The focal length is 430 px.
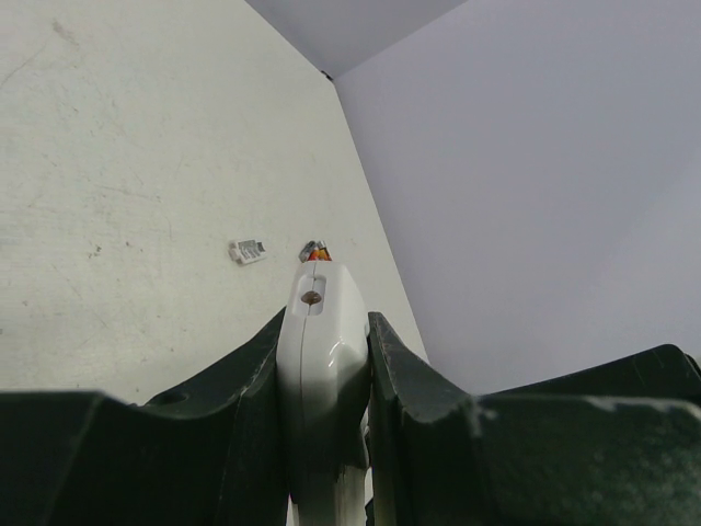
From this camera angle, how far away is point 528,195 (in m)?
0.773

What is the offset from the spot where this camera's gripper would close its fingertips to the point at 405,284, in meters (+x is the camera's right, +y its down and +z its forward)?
(0.120, 0.016, 0.711)

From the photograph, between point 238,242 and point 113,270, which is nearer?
point 113,270

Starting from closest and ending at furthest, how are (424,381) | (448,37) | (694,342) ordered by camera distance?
(424,381) → (694,342) → (448,37)

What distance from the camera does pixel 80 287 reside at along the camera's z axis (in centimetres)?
25.4

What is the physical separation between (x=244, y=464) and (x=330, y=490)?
41 mm

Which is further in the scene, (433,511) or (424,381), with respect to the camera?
(424,381)

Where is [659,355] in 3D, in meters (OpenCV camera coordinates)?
(0.118, 0.033, 0.161)

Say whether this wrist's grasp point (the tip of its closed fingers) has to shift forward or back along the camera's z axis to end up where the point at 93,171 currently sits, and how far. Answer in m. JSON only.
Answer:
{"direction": "forward", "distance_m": 0.143}

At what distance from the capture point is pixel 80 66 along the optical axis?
315mm

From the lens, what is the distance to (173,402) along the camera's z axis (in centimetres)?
7.0

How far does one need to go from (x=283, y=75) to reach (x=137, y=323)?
1.693ft

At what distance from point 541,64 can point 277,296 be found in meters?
0.671

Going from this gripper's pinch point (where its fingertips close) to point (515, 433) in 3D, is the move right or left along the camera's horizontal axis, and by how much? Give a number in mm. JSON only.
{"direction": "right", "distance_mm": 17}

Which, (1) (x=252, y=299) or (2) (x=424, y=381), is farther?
(1) (x=252, y=299)

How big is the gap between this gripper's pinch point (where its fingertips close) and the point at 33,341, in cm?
17.5

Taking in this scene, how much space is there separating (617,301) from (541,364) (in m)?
0.162

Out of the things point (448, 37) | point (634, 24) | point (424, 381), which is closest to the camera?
point (424, 381)

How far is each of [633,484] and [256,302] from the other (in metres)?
0.389

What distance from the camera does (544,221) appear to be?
0.760 m

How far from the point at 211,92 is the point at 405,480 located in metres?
0.489

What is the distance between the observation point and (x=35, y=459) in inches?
1.20

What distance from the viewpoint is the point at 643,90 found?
0.707 metres

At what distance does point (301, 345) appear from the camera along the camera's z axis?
0.096 meters

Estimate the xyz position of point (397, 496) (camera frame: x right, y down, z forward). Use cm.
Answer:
(0.7, 3.3, 6.3)

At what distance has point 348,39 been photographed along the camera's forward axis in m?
0.841

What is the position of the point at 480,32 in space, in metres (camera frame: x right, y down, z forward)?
(0.255, -0.455, 0.824)
